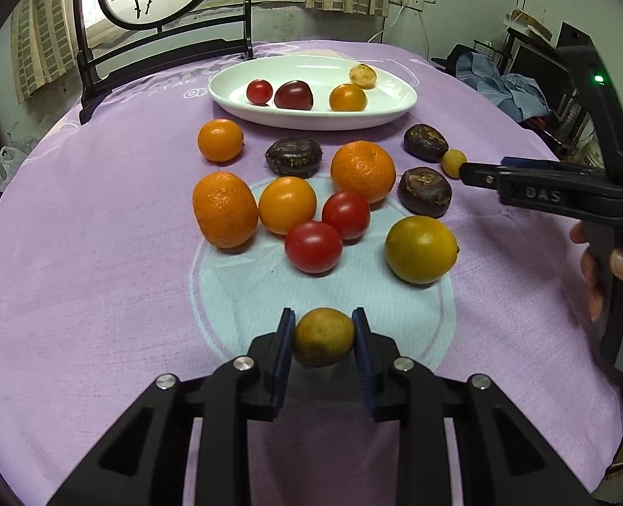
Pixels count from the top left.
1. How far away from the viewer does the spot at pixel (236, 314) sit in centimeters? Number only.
13.0
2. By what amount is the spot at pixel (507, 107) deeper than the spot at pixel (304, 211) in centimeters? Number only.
52.1
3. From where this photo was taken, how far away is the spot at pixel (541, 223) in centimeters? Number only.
18.2
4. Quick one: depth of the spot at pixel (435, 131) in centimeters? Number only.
21.7
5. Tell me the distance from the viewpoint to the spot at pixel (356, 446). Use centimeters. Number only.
9.2
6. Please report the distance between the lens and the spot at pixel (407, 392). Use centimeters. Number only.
6.4
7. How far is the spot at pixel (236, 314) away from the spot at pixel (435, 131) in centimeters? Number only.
23.9
